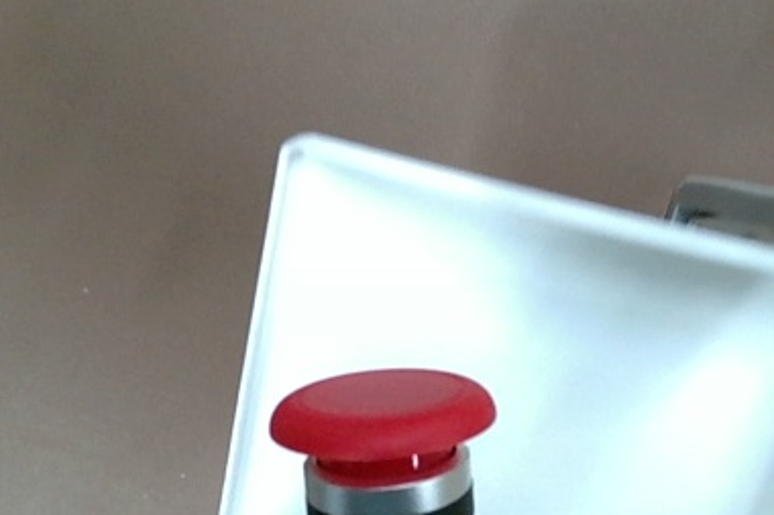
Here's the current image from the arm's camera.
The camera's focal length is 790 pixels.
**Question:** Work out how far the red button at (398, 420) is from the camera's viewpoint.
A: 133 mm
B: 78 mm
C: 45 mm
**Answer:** A

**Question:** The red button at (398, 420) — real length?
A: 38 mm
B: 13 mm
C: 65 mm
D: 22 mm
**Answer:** A

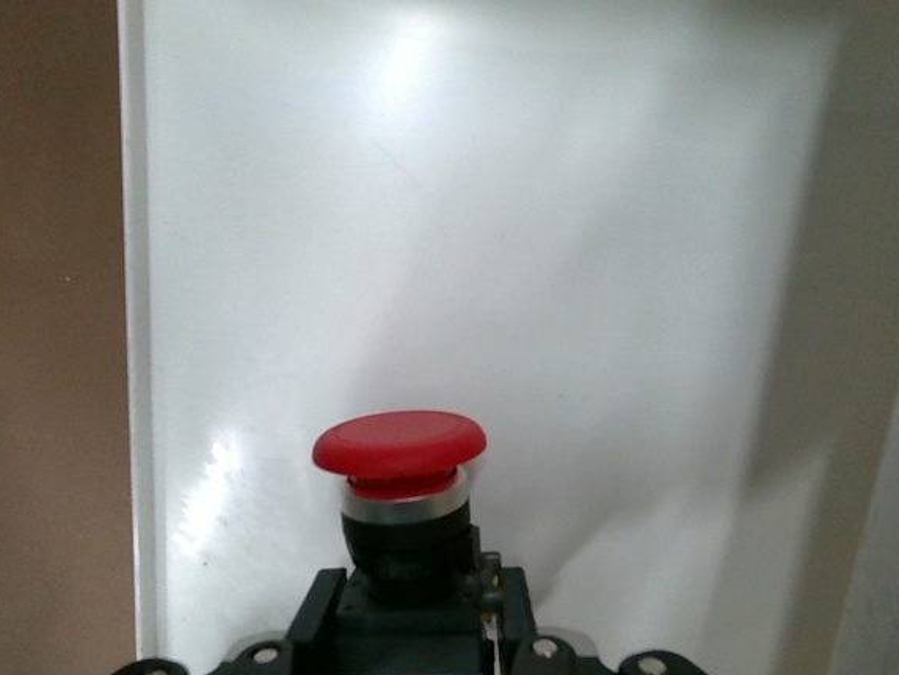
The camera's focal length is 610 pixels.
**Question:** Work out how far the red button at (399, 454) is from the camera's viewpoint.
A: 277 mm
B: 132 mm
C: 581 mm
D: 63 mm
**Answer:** B

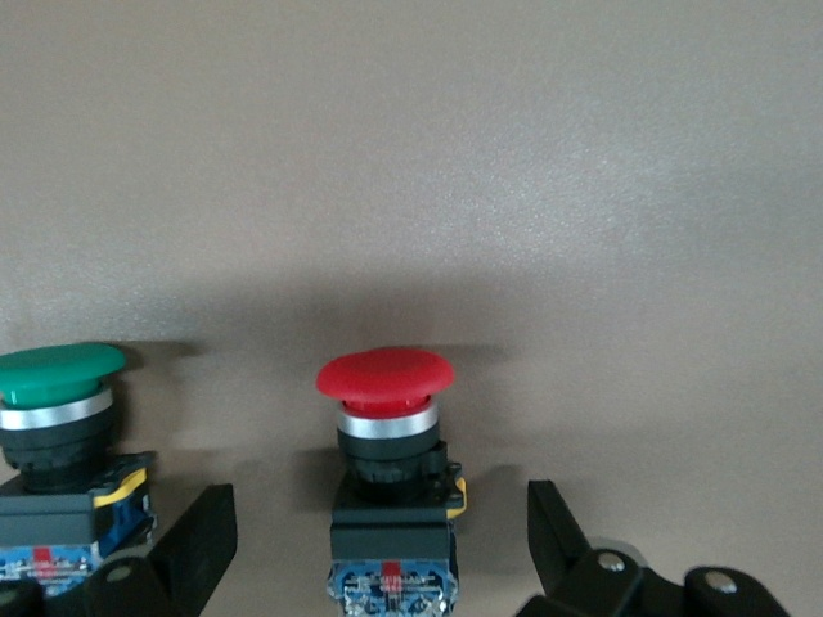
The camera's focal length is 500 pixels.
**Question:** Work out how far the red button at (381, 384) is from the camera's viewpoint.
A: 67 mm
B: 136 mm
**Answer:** B

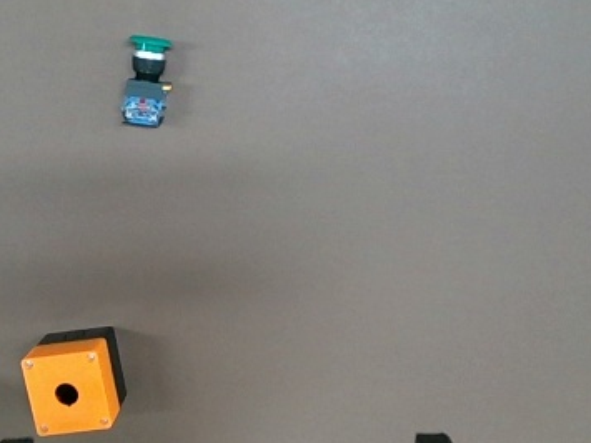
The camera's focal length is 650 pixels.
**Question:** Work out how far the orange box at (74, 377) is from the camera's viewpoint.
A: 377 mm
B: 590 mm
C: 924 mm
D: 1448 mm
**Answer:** B

